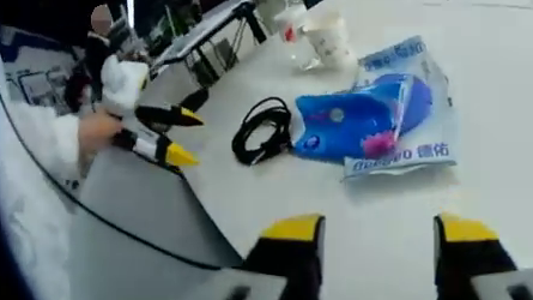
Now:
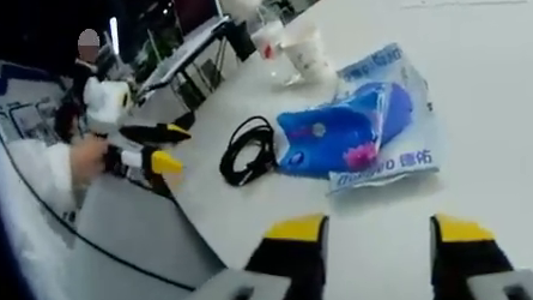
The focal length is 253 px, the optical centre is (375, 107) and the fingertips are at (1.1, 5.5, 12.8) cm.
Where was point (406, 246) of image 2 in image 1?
[418, 238]
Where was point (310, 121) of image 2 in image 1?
[329, 106]
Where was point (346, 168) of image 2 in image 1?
[362, 155]
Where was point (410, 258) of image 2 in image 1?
[421, 250]
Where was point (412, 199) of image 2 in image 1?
[427, 191]
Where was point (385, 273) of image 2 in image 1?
[394, 263]
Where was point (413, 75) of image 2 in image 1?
[435, 70]
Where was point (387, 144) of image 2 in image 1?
[406, 134]
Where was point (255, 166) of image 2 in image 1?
[269, 146]
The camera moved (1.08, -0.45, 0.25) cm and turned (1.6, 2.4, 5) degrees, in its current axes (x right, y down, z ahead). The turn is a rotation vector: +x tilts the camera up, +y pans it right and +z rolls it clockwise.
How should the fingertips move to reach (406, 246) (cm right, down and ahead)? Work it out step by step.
Same point in image 1: (418, 238)
Lens distortion: too large to triangulate
Estimated depth ≈ 17.4 cm
Right of the camera ≈ 2.4 cm
Down from the camera ≈ 10.8 cm
From the fingertips = (right, down, depth) - fingertips = (2.4, 10.8, 17.4) - (1.1, 5.5, 12.8) = (1.3, 5.3, 4.6) cm
Between the fingers? no
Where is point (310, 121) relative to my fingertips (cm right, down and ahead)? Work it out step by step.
Same point in image 1: (329, 106)
Lens distortion: small
With the camera's turn undone = (329, 106) rotated by (-1.6, -2.4, -5) degrees = (318, 118)
Disparity in x = 318 - 310 = 8 px, too small to triangulate
Estimated depth ≈ 28.3 cm
Right of the camera ≈ -7.5 cm
Down from the camera ≈ 1.7 cm
From the fingertips = (right, down, depth) - fingertips = (-7.5, 1.7, 28.3) - (1.1, 5.5, 12.8) = (-8.6, -3.8, 15.5) cm
Between the fingers? no
